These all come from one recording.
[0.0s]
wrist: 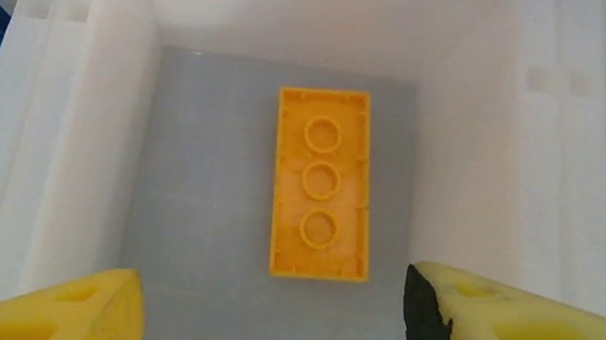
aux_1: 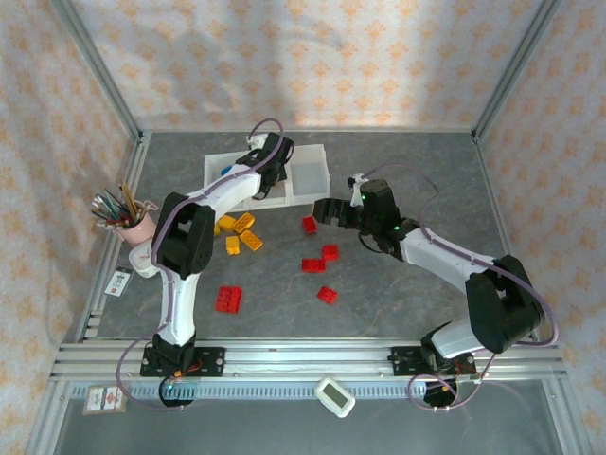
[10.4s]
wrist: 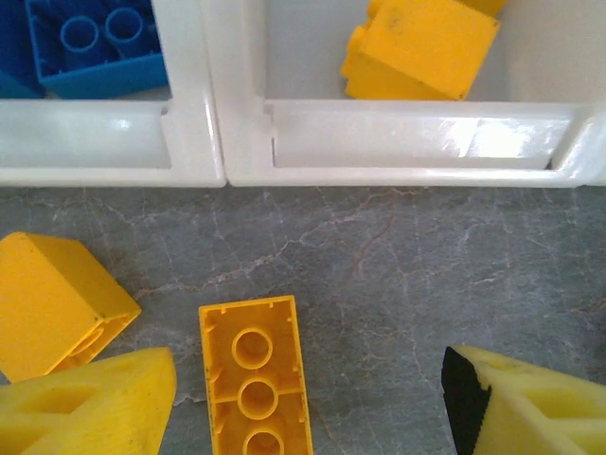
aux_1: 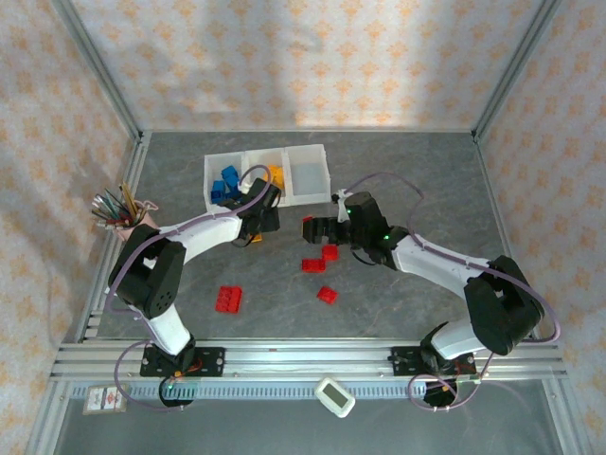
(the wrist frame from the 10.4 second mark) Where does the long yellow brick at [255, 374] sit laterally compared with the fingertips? 1.6 cm to the left
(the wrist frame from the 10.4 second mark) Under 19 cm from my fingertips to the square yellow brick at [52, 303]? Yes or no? yes
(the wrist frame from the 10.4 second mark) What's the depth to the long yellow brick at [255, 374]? 12.4 cm
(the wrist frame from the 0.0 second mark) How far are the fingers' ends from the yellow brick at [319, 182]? 7.7 cm
